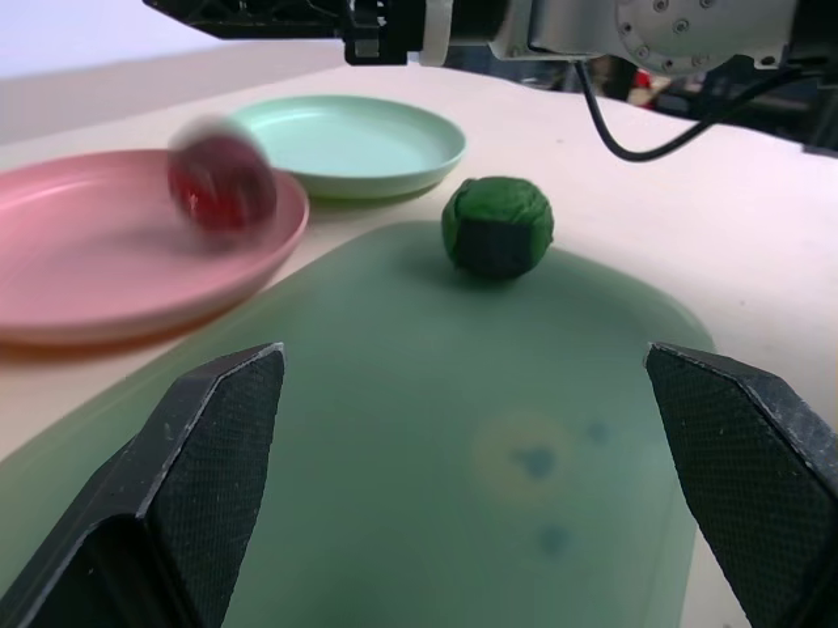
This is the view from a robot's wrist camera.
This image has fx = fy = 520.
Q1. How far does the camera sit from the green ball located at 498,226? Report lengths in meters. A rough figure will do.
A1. ~0.26 meters

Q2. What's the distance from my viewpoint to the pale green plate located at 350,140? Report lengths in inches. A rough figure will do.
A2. ~18 inches

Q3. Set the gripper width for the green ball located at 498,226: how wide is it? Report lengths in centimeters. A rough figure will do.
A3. ~6 centimeters

